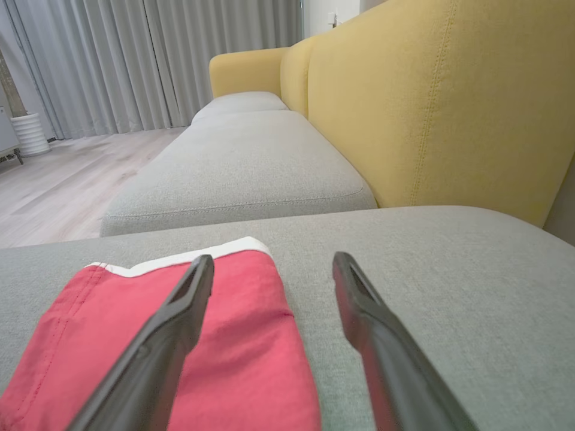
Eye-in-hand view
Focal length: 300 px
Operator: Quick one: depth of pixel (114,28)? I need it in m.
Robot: 2.92
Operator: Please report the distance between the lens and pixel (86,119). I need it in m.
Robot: 3.20
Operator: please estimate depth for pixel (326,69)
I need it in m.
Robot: 1.08
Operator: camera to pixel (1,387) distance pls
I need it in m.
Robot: 0.17
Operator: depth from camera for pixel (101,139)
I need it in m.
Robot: 3.05
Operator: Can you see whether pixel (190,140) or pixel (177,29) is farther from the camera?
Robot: pixel (177,29)
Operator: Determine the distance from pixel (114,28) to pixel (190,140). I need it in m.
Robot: 2.93
